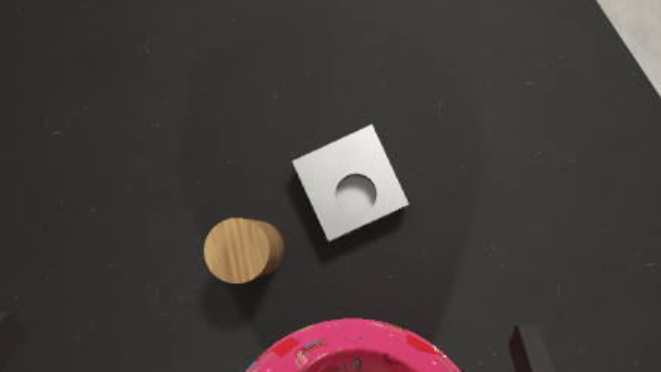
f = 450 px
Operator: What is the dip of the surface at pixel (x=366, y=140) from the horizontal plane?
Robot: 0 deg
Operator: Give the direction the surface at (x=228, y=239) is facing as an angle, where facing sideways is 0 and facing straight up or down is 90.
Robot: 90 deg
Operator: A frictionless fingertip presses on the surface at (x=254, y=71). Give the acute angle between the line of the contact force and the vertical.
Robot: 0 deg
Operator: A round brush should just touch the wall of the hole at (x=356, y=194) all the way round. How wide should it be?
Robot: 0.031 m
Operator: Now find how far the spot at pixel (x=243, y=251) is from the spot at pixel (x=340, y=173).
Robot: 0.091 m
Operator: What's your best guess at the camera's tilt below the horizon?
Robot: 82 deg
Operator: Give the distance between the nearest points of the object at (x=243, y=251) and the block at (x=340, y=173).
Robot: 0.035 m
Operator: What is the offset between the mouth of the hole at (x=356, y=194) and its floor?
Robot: 0.014 m
